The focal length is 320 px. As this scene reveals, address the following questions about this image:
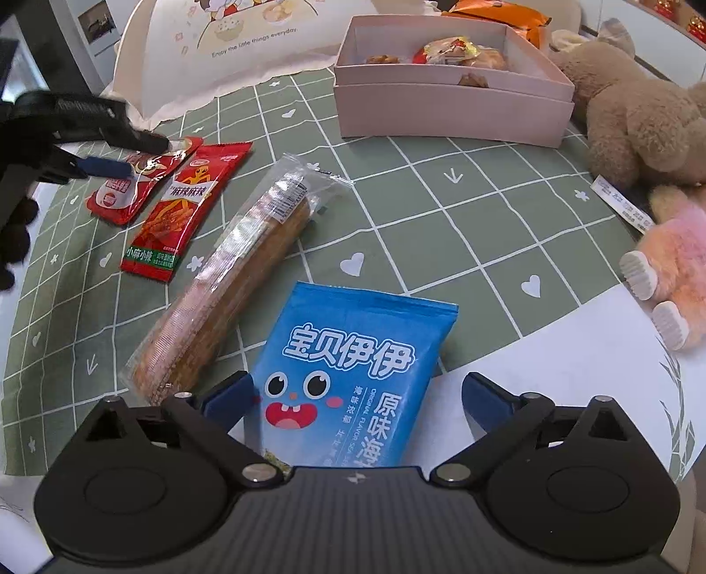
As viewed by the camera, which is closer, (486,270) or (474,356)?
(474,356)

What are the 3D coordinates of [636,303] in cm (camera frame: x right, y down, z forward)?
(18.6, 0.4, 15.7)

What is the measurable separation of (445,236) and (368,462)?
14.1cm

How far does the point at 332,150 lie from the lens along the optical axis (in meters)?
0.25

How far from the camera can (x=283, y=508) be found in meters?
0.05

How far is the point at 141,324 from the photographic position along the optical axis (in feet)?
0.61

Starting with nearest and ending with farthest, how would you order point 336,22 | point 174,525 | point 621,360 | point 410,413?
point 174,525, point 410,413, point 621,360, point 336,22

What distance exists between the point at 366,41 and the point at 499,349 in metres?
0.38

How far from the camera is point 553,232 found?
19.0cm

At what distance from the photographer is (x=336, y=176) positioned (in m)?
0.23

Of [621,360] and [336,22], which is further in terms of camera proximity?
[336,22]

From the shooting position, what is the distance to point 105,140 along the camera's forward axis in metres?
0.15

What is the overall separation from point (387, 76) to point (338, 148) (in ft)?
0.24

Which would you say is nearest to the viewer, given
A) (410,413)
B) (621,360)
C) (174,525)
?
(174,525)

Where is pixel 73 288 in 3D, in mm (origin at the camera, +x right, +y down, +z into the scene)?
(-252, -8, 213)

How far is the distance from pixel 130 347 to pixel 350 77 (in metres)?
0.25

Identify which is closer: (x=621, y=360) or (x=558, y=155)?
(x=621, y=360)

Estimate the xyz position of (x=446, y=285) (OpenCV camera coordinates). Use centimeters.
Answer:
(5.2, -0.7, 18.0)

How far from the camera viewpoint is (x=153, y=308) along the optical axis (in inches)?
7.59

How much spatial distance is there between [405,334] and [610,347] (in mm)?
134

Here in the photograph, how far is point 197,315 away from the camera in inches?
6.12

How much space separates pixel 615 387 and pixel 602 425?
0.11 meters

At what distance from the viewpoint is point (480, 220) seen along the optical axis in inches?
7.86
